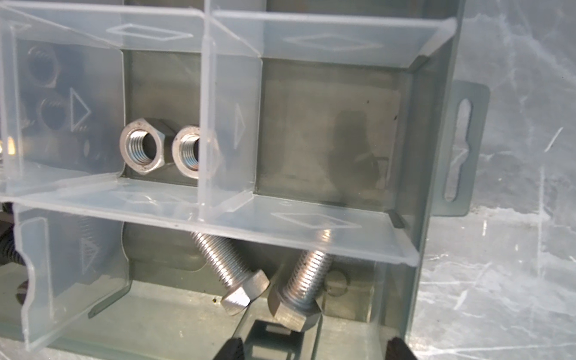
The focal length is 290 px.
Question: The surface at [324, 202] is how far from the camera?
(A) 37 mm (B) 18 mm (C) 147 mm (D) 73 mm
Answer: C

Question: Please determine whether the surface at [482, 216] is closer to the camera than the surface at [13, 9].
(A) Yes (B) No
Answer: B

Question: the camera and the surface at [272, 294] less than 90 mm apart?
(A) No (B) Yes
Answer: A

